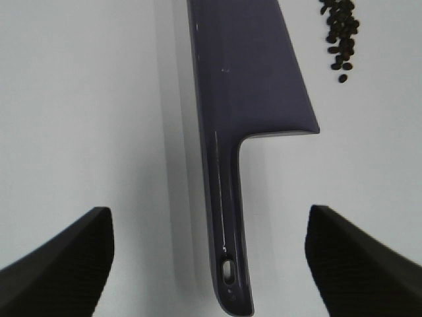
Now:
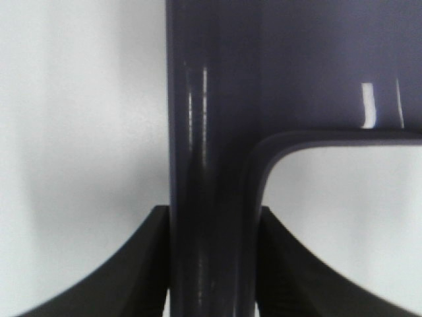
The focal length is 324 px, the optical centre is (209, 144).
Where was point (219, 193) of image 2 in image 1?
[227, 185]
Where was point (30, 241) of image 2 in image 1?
[130, 220]
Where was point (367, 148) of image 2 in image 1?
[294, 162]
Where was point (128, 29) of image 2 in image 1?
[180, 112]
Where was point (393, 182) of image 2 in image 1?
[309, 178]
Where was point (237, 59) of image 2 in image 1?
[229, 123]
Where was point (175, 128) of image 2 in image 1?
[203, 155]
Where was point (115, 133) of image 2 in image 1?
[174, 160]
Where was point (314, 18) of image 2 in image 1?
[261, 104]
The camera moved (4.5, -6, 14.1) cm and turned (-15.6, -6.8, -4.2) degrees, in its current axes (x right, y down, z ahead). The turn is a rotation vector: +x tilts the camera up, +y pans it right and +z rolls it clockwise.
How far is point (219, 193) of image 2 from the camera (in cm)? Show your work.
Match in image 1: (227, 185)
Lens distortion: small
With the camera's turn undone = (227, 185) rotated by (15.6, 6.8, 4.2) degrees = (266, 99)
Disparity in y = 99 - 193 = -94 px
Pixels from centre = 99 - 144 = -45 px
Depth = (focal length * move down - pixels from centre * move ahead) / disparity = (324 * (-6) - (-45) * 14.1) / (-94) = (-1944 - (-634.5)) / (-94) = -1309.5 / (-94) = 13.9 cm
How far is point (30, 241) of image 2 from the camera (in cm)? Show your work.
Match in image 1: (130, 220)
Lens distortion: small
With the camera's turn undone = (130, 220) rotated by (15.6, 6.8, 4.2) degrees = (169, 125)
Disparity in x = 169 - 30 = 139 px
Pixels from centre = 169 - 209 = -40 px
Depth = (focal length * move right - pixels from centre * move ahead) / disparity = (324 * 4.5 - (-40) * 14.1) / 139 = (1458 - (-564)) / 139 = 2022 / 139 = 14.5 cm
